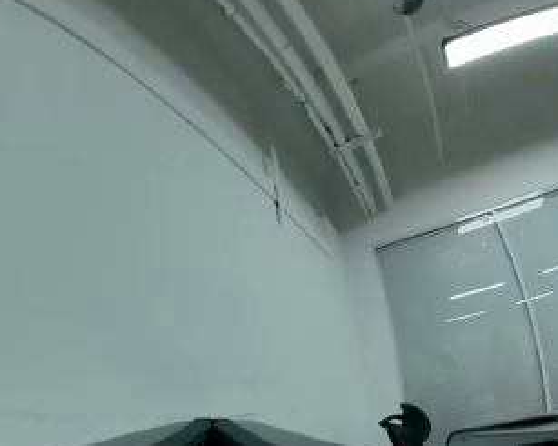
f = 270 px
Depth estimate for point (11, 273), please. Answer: ~12.8 inches
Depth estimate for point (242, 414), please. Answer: ~26.8 inches
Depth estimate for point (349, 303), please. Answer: ~85.7 inches
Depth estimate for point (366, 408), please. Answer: ~70.8 inches
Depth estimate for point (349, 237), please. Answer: ~102.6 inches
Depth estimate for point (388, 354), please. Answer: ~77.6 inches
